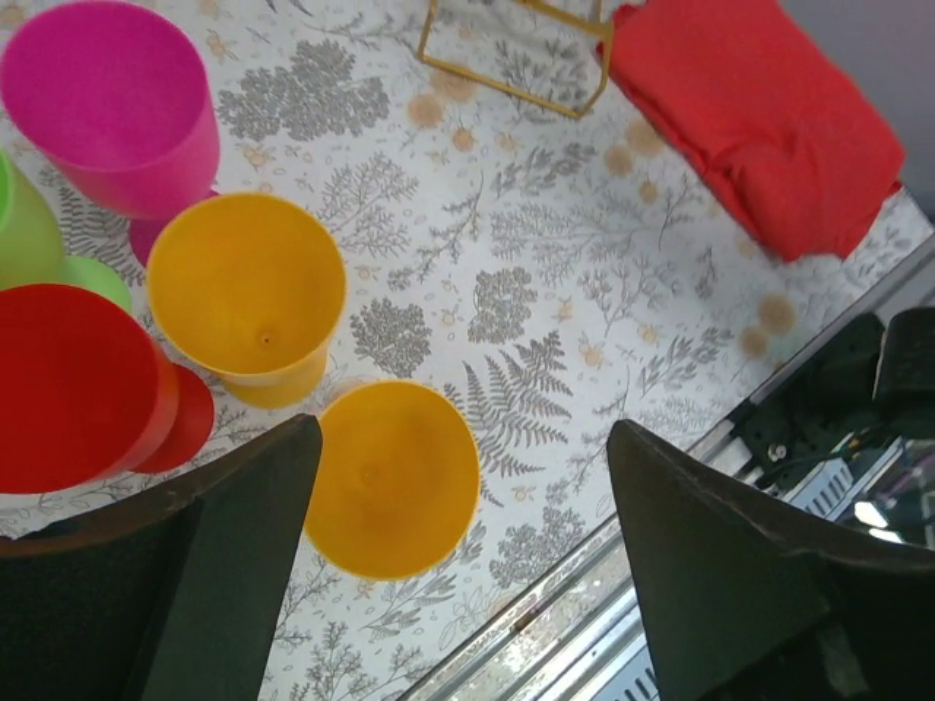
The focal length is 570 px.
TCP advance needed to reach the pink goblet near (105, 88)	21.2 cm
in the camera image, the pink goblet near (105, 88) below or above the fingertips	above
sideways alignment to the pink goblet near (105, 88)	left by 18.4 cm
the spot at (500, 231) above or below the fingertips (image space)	above
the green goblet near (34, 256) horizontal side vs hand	left
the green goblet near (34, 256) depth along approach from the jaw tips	11.7 cm
